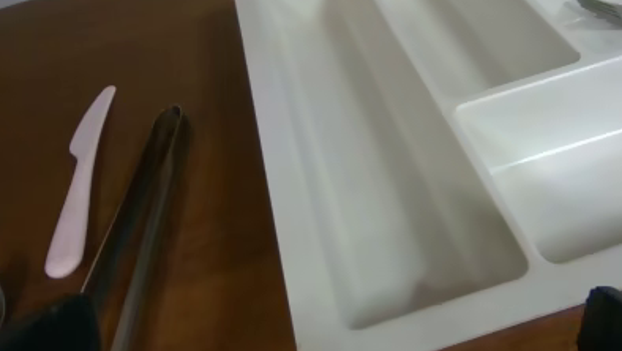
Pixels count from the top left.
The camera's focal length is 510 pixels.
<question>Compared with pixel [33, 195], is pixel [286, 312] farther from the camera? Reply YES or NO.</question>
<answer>NO</answer>
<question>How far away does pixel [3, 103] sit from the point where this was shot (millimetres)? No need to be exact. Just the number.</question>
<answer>430</answer>
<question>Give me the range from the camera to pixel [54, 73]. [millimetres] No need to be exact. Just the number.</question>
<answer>445</answer>
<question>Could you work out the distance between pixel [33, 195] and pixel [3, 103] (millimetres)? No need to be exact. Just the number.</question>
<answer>130</answer>
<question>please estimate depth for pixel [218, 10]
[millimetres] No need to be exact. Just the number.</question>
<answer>457</answer>
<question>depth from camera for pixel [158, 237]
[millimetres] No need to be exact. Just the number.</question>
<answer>299</answer>
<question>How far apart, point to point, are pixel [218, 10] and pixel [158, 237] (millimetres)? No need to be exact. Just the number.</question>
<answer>242</answer>
